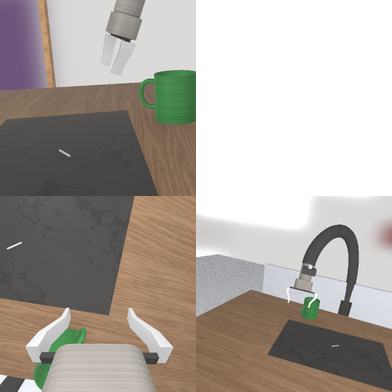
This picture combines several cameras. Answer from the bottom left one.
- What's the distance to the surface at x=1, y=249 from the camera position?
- 24.0 cm
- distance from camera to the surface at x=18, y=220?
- 23.4 cm
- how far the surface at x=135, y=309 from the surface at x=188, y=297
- 14.9 cm
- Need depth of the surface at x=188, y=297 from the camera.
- 29.7 cm
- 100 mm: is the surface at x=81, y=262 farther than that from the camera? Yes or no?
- yes
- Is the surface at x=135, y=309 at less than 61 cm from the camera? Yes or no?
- yes
